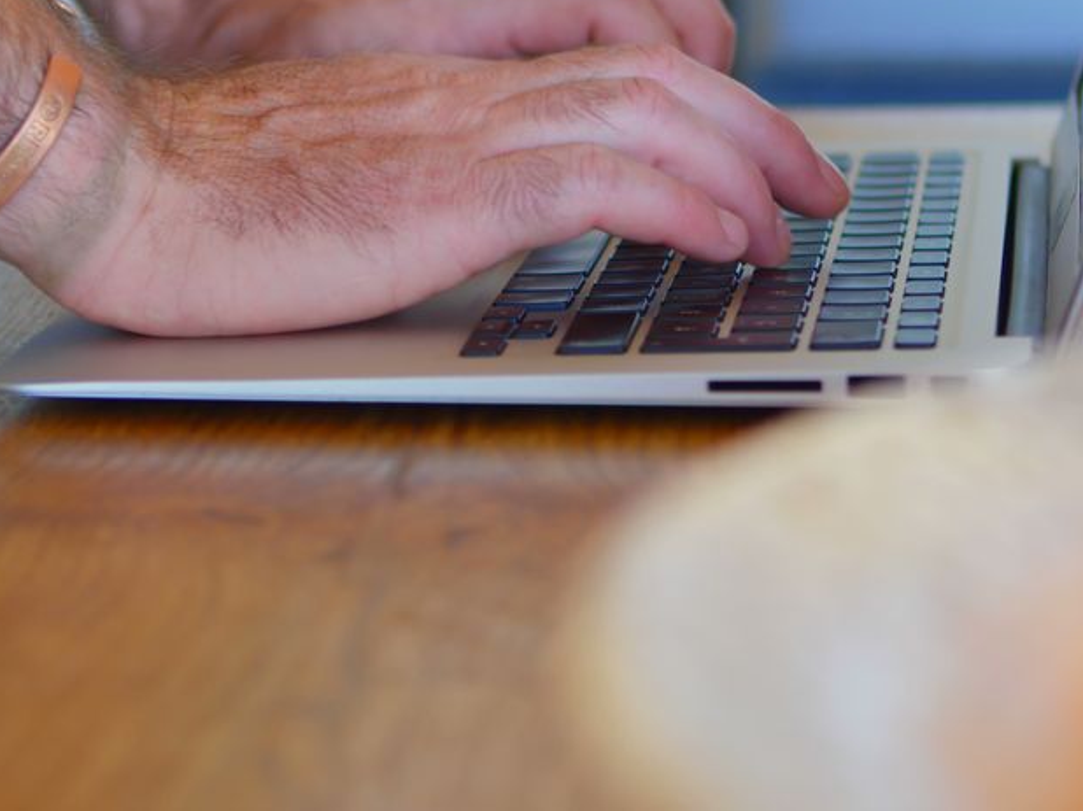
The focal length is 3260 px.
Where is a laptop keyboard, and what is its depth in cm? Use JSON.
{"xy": [747, 298], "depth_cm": 76.8}
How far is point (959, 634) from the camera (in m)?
0.459
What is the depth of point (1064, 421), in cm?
48.0
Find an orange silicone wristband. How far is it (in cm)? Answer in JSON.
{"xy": [13, 153], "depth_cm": 78.2}
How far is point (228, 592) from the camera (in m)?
0.622
